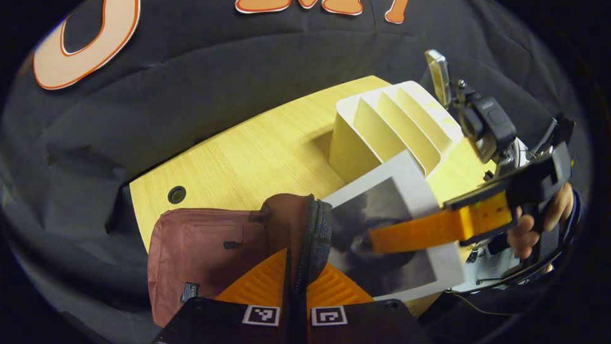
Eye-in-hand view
Q: Given the spot at pixel (233, 157) and the spot at pixel (173, 67), return the one farther from the camera.
A. the spot at pixel (173, 67) B. the spot at pixel (233, 157)
A: B
Q: How far from the camera would you say the spot at pixel (291, 70) is?
A. 1.01 metres B. 0.50 metres C. 0.71 metres D. 0.36 metres
A: B
Q: I want to know how far the spot at pixel (228, 186) is from the camera.
A. 1.81 metres B. 0.47 metres C. 0.92 metres D. 0.24 metres
A: B
Q: the spot at pixel (350, 149) vs the spot at pixel (389, 302), which is further away
A. the spot at pixel (389, 302) B. the spot at pixel (350, 149)
A: B
Q: What's the spatial distance between the spot at pixel (358, 107) and the spot at pixel (389, 302)?
A. 1.24 metres B. 0.88 metres C. 0.44 metres D. 0.62 metres
A: C
Q: The spot at pixel (358, 107): less than 0.9 metres from camera?
A. No B. Yes
A: B
